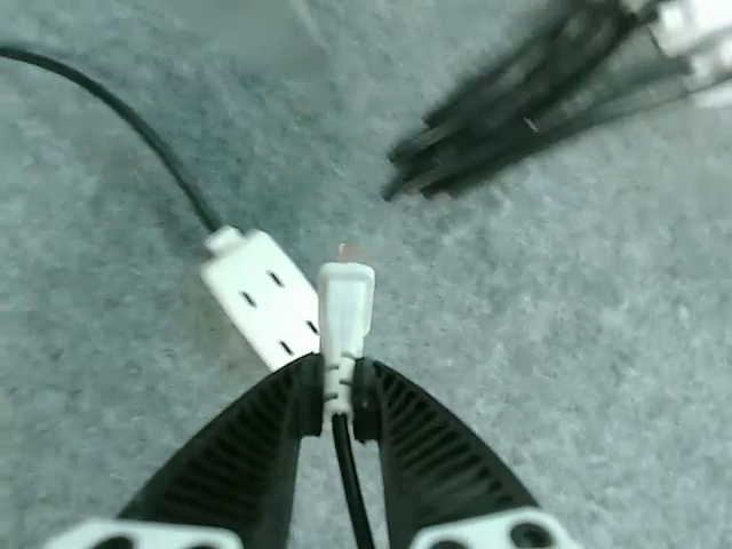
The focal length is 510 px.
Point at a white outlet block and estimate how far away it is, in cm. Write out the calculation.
Position in the image: (268, 297)
Endpoints: (231, 318), (298, 268)
Span in pixels = √((298 − 231)² + (318 − 268)²) = 84 px
Real span ≈ 2.9 cm
Depth = focal length × real span / span in pixels = 510 × 2.9 / 84 = 17.6 cm
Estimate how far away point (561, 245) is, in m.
0.221
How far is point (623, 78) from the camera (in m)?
0.230
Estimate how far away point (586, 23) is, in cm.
22.8
